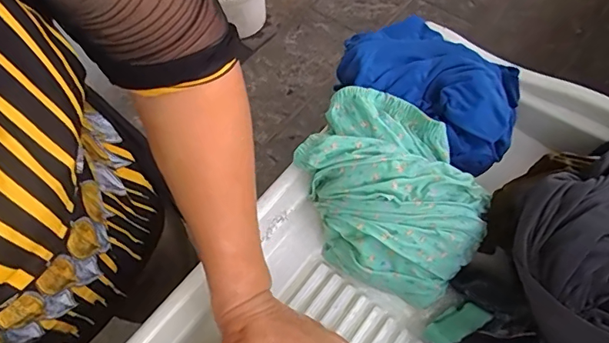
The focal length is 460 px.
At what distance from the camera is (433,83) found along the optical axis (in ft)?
1.663

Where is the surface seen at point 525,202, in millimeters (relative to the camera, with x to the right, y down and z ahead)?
(195, 28, 409)

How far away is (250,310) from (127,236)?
0.845ft

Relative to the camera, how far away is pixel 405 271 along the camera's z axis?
44.4 cm

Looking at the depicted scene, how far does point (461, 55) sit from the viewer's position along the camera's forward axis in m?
0.519

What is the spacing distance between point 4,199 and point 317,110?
1.325 metres

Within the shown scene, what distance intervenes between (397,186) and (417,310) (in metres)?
0.142

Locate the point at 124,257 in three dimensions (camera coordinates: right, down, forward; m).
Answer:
(-0.222, 0.106, 0.572)

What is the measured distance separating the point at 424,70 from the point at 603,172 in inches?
7.96

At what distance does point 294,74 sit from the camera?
1.621 metres

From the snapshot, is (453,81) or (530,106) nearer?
(453,81)

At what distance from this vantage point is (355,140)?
1.515 feet

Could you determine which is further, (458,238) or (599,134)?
(599,134)

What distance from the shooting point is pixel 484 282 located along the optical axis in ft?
1.503

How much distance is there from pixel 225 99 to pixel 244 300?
0.164m

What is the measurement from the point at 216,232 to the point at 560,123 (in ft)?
1.356

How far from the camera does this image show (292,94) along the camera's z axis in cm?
158.0

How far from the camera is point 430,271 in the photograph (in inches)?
17.32

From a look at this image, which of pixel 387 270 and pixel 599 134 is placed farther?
pixel 599 134

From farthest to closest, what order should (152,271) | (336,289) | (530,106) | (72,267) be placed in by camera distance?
1. (152,271)
2. (530,106)
3. (336,289)
4. (72,267)

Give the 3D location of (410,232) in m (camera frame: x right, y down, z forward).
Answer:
(0.098, 0.056, 0.427)

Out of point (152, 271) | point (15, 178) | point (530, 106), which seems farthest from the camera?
point (152, 271)

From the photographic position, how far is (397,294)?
47.1 centimetres
